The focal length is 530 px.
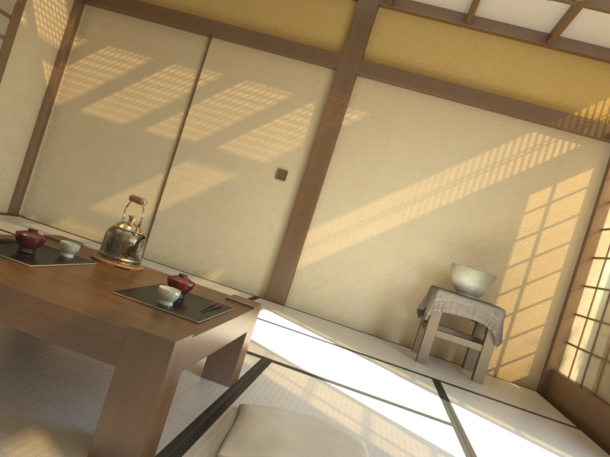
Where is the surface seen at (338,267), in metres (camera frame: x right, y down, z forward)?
(0.30, 0.36, 4.83)

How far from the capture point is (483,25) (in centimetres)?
469

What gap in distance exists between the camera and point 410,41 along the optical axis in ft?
15.9

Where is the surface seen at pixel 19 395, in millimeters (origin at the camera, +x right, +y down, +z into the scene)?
(-834, 489, 1546)

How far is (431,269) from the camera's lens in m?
4.72

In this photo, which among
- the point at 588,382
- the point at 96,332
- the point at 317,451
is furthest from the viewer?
the point at 588,382

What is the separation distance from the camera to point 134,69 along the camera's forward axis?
5219 mm

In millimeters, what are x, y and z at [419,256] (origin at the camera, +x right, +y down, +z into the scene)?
(1028, 254, 4738)

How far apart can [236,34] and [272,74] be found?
51 cm

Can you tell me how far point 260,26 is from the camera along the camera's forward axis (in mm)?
5037

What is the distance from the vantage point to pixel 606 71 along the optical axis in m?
4.60

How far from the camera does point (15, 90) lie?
15.9 ft

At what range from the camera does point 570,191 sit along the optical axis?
4591 millimetres

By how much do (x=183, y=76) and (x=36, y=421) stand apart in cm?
425

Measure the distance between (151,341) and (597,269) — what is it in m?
4.08

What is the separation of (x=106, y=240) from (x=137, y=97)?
3.42 m

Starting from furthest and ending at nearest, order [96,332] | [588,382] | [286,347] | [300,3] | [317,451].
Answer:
[300,3] → [588,382] → [286,347] → [317,451] → [96,332]

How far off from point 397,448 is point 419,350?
6.83ft

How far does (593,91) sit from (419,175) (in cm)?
165

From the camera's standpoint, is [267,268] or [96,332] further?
[267,268]

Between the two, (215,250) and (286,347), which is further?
(215,250)

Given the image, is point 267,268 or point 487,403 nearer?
point 487,403

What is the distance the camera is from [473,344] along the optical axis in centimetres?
403
